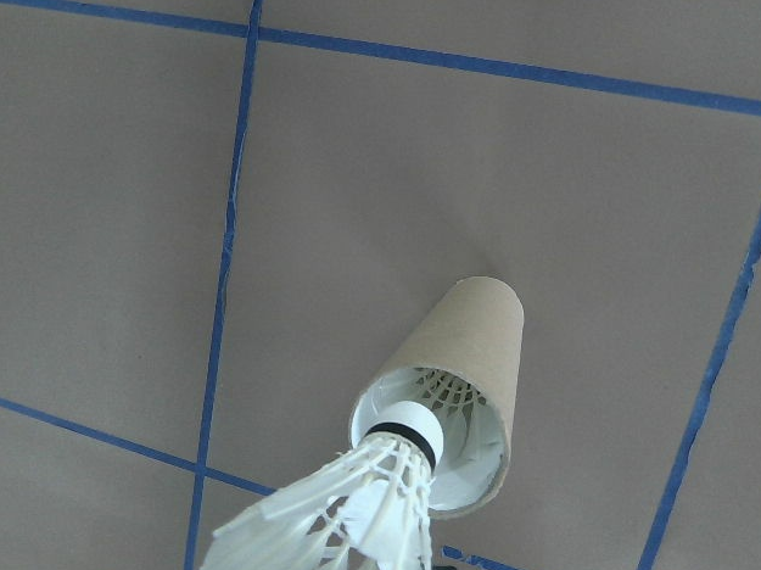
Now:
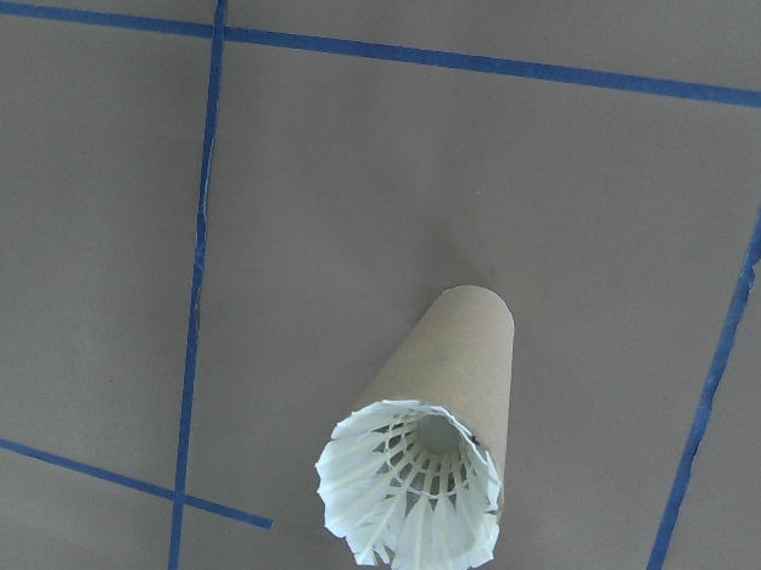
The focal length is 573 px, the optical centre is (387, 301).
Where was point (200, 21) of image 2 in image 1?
[235, 21]
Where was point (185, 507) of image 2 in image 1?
[206, 479]
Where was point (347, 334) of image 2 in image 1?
[365, 319]
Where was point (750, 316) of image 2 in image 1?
[748, 312]
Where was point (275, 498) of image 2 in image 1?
[292, 473]
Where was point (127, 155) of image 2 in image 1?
[163, 145]
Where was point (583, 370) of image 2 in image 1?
[588, 360]
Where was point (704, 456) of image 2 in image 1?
[700, 444]
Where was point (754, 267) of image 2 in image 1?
[753, 266]
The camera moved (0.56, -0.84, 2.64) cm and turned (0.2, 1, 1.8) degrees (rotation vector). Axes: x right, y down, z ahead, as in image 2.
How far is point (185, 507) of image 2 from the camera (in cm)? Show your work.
Match in image 1: (206, 479)
Lens distortion: small
Corrected for the turn = (206, 479) rotated by (-0.2, -1, -1.8) degrees = (200, 488)
Shift in y = 488 − 507 = -19 px
Pixels from centre = 488 − 301 = 187 px
Depth = (focal length × move down − pixels from centre × move ahead) ÷ shift = (573 × (-0.84) − 187 × 2.64) ÷ (-19) = (-481.32 − 493.68) ÷ (-19) = -975 ÷ (-19) = 51.3 cm
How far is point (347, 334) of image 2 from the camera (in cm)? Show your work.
Match in image 1: (365, 319)
Lens distortion: small
Corrected for the turn = (365, 319) rotated by (-0.2, -1, -1.8) degrees = (356, 322)
Shift in y = 322 − 334 = -12 px
Pixels from centre = 322 − 301 = 21 px
Depth = (focal length × move down − pixels from centre × move ahead) ÷ shift = (573 × (-0.84) − 21 × 2.64) ÷ (-12) = (-481.32 − 55.44) ÷ (-12) = -536.76 ÷ (-12) = 44.7 cm
